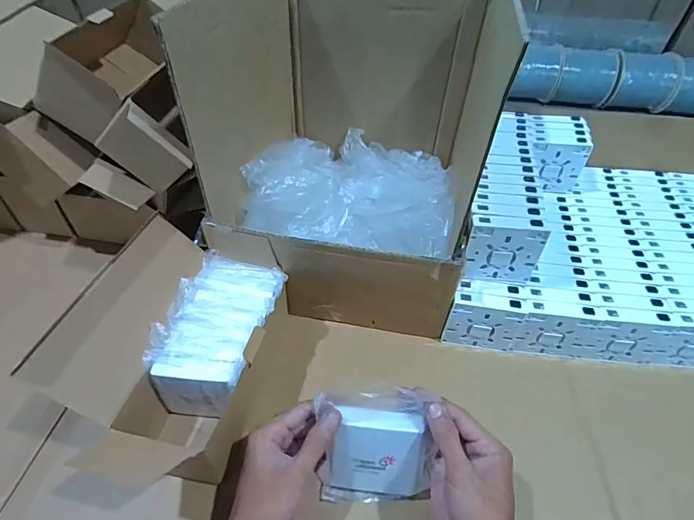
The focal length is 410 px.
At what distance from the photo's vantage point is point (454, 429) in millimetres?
361

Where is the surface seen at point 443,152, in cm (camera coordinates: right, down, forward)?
(16.0, -18.0, 66.6)

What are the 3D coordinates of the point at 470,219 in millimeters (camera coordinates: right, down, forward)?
(142, -48, 467)

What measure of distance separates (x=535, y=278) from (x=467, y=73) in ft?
1.014

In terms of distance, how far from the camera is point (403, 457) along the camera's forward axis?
397 millimetres

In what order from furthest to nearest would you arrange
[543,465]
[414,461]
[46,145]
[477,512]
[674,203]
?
[674,203], [46,145], [543,465], [414,461], [477,512]

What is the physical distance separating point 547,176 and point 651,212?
0.165 meters

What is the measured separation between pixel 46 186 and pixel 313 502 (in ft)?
1.700

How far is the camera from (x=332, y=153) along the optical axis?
2.329 ft

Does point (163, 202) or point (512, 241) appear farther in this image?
point (163, 202)

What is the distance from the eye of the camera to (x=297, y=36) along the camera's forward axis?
0.576 meters

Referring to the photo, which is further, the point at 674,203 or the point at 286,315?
the point at 674,203

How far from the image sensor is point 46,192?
554 millimetres

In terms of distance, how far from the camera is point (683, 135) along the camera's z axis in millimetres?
645

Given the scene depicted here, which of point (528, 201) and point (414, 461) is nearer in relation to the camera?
point (414, 461)

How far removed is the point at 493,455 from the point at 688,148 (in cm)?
63.5

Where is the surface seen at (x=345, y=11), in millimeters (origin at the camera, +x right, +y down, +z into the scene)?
(-3, -346, 546)

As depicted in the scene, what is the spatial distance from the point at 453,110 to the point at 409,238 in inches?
10.02

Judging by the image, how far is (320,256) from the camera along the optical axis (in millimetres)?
478

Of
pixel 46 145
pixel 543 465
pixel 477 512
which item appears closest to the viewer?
pixel 477 512

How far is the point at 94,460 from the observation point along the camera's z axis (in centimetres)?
43.9

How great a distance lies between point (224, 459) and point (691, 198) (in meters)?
0.759

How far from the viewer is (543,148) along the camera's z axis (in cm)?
59.0
